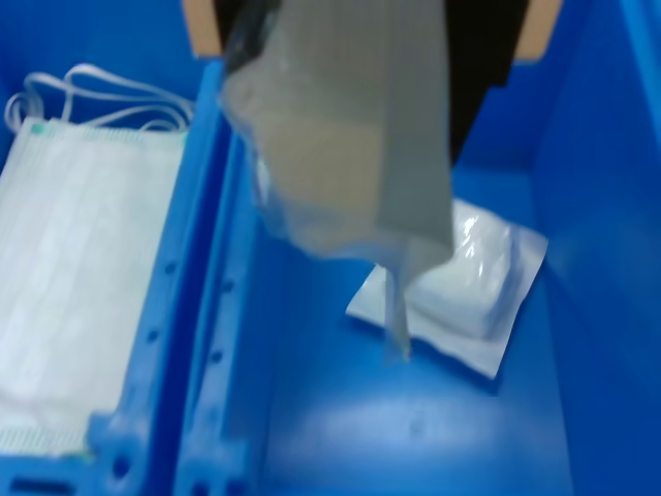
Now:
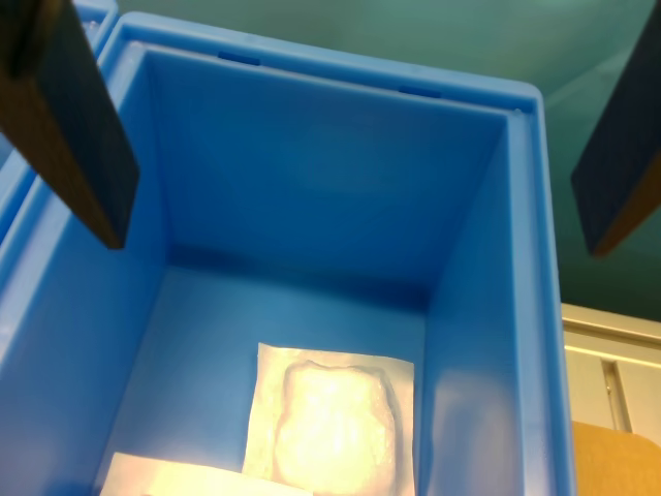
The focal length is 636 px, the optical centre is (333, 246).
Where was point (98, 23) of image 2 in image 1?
out of view
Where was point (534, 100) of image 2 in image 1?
out of view
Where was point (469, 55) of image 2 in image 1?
out of view
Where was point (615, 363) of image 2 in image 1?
out of view
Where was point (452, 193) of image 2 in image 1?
[553, 49]
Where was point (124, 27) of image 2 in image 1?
out of view
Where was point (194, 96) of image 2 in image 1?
out of view
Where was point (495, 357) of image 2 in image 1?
[629, 154]
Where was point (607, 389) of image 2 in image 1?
out of view
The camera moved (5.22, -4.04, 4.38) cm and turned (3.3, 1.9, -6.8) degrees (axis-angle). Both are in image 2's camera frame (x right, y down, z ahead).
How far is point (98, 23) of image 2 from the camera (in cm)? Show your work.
In image 1: out of view, so can't triangulate
Depth ~ 21.7 cm
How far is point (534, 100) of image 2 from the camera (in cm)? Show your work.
In image 1: out of view, so can't triangulate
Depth ~ 22.8 cm
